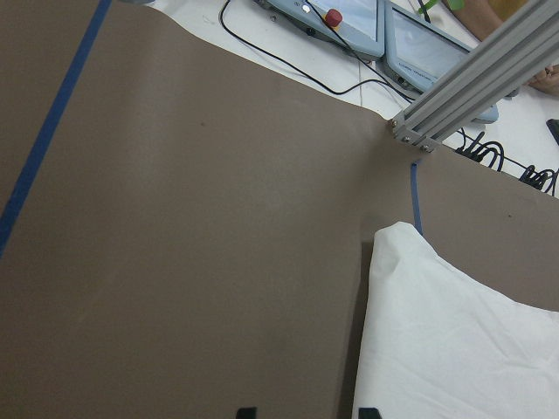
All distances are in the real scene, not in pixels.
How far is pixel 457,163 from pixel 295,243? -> 12.6 inches
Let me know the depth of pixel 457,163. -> 22.9 inches
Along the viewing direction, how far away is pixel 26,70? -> 13.4 inches
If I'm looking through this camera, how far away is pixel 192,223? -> 13.8 inches
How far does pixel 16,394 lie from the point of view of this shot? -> 9.7 inches
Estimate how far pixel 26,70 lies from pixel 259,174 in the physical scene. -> 8.7 inches
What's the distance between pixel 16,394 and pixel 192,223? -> 6.6 inches
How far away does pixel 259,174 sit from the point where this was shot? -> 16.1 inches
